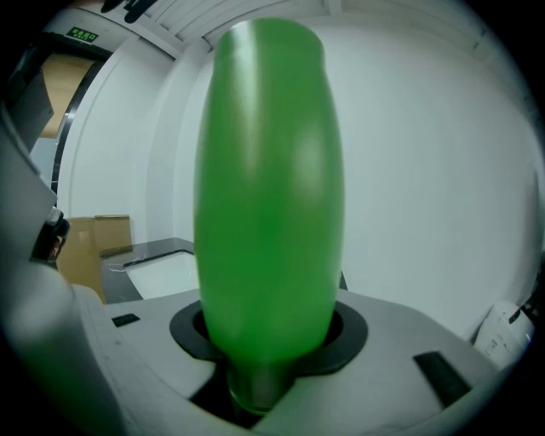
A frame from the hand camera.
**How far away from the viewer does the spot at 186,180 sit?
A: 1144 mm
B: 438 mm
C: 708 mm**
C: 708 mm

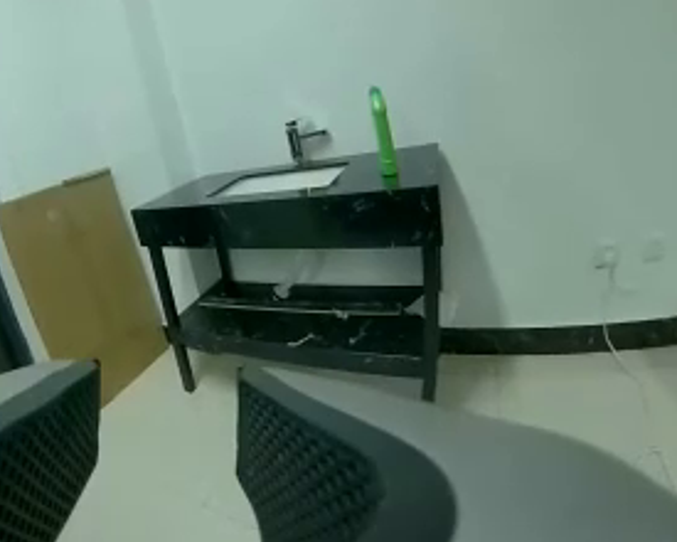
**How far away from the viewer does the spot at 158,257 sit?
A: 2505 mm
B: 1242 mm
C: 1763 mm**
B: 1242 mm

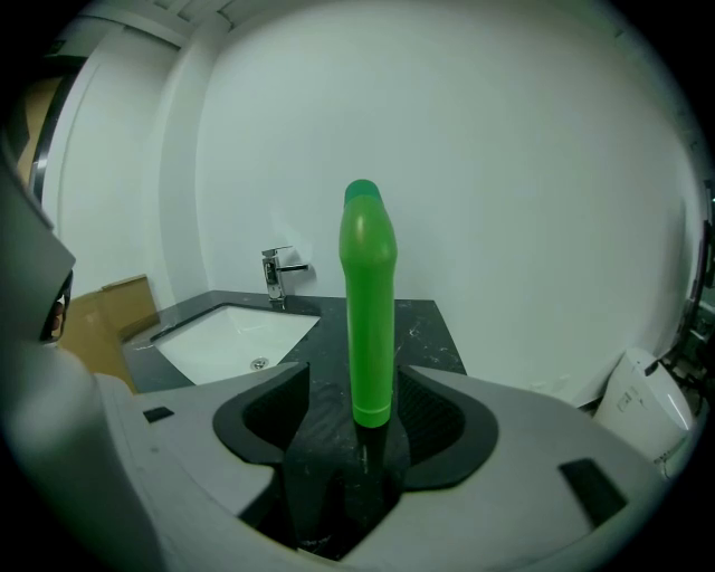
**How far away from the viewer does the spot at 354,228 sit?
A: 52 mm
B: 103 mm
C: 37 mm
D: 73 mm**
B: 103 mm

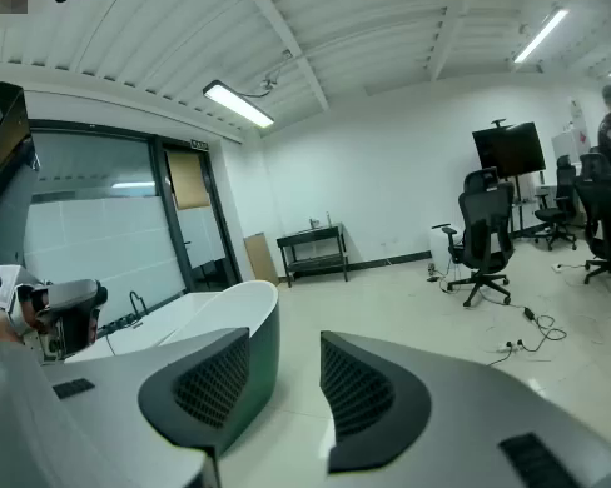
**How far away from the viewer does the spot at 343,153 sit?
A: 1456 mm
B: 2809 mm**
B: 2809 mm

